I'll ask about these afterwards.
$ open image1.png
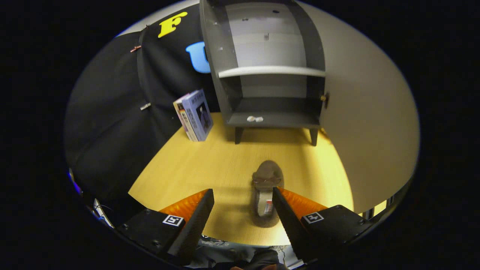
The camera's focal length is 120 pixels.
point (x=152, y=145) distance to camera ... 70.9 cm
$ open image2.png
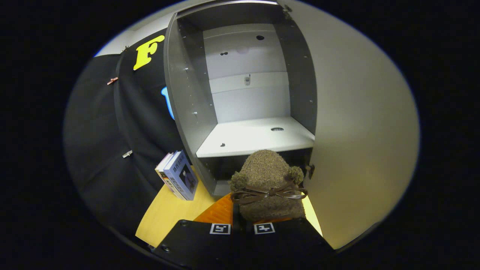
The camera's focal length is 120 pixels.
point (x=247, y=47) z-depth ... 36.3 cm
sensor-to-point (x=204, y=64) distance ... 38.1 cm
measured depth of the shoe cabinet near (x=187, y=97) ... 28.3 cm
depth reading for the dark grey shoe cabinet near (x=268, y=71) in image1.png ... 25.8 cm
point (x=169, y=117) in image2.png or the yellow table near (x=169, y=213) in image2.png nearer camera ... The yellow table near (x=169, y=213) in image2.png
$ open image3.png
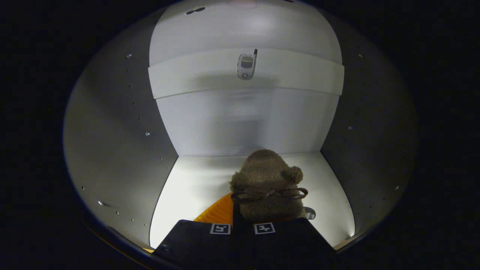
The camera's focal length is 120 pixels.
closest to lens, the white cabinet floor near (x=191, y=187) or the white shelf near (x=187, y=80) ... The white shelf
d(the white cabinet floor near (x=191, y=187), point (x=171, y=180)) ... 5.0 cm
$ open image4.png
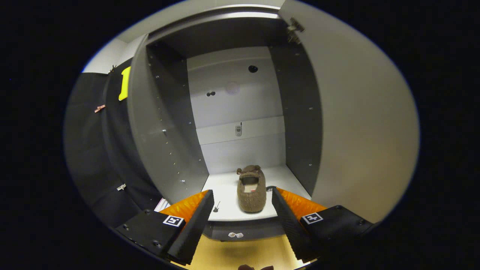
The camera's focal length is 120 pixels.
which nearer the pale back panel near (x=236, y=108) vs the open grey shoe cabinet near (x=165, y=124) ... The open grey shoe cabinet
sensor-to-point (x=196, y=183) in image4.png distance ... 35.0 cm
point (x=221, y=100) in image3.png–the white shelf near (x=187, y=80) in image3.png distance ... 6.4 cm
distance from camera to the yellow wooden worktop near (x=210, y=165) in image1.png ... 45.3 cm
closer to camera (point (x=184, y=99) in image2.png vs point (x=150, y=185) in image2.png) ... Point (x=184, y=99) in image2.png
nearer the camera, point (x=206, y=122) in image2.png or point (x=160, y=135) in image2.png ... Point (x=206, y=122) in image2.png
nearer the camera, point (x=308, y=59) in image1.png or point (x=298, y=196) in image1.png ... Point (x=298, y=196) in image1.png
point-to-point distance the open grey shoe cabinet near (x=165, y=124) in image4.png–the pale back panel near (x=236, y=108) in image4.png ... 24.6 cm
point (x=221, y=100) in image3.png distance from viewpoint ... 17.4 cm
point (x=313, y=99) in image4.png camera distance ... 21.1 cm
